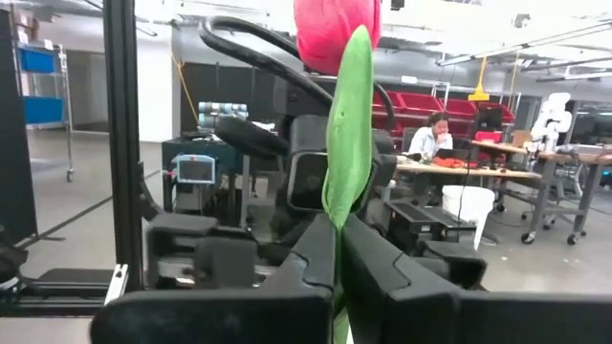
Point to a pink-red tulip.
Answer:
(334, 28)

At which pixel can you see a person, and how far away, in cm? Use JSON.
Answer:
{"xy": [435, 134], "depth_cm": 343.3}

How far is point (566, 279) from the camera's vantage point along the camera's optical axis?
2.58 m

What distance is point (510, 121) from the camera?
441.0cm

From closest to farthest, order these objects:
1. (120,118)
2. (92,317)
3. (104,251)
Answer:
(120,118), (92,317), (104,251)

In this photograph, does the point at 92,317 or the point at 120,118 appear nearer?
the point at 120,118

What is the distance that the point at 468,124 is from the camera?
14.135ft

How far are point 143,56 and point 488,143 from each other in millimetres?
5003

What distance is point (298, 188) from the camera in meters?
0.18

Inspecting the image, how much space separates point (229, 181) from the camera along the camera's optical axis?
2.81 metres

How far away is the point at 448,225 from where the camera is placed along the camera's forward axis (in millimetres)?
2129

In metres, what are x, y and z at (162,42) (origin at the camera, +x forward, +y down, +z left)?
(4.601, -1.968, 2.187)

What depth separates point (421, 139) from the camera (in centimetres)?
346.2

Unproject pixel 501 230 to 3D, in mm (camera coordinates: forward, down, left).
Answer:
(3578, 668, -2260)

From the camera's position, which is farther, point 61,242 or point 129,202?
point 61,242

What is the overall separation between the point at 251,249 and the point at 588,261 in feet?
13.08

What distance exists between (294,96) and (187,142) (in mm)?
2502

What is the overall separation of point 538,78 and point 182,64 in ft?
17.93

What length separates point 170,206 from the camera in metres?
2.65
